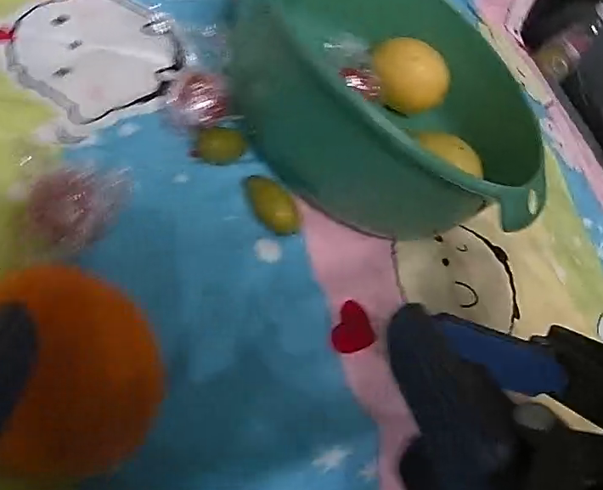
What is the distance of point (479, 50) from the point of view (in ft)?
1.107

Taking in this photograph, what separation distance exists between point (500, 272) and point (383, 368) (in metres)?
0.131

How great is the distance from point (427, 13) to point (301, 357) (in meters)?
0.262

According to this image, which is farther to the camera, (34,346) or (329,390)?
(329,390)

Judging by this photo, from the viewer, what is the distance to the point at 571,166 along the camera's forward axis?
1.803 ft

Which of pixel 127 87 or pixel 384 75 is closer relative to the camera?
pixel 127 87

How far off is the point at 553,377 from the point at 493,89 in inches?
9.03

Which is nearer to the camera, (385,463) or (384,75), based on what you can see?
(385,463)

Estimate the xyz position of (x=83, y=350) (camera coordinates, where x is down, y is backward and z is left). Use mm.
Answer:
(30, -129, 57)

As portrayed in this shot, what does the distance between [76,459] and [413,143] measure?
164 millimetres

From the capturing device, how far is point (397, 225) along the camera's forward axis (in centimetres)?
25.5

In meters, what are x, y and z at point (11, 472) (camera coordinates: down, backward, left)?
(0.073, -0.130, 0.083)

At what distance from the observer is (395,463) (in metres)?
0.208

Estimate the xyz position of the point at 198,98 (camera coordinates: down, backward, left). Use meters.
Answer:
(-0.069, -0.236, 0.048)

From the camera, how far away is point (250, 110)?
0.243m

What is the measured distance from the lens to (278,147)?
9.48 inches

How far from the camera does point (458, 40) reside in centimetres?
34.3

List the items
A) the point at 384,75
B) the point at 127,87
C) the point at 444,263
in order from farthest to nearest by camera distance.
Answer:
1. the point at 384,75
2. the point at 444,263
3. the point at 127,87

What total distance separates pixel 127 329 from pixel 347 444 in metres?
0.107

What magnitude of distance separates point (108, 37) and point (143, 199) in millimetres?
104

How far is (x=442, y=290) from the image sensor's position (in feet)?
0.934

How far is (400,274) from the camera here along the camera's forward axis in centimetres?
27.3

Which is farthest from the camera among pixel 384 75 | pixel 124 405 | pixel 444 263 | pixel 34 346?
pixel 384 75
